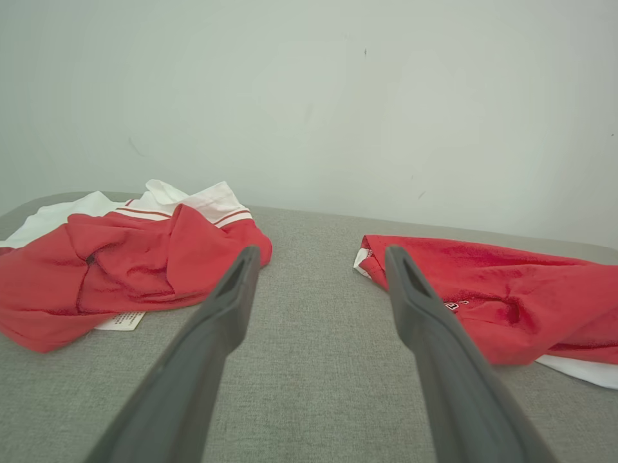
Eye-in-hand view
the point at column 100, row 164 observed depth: 59 cm
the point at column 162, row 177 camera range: 60 cm
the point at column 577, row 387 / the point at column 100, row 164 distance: 74 cm
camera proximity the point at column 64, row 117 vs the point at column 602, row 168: the point at column 64, row 117
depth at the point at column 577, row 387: 25 cm
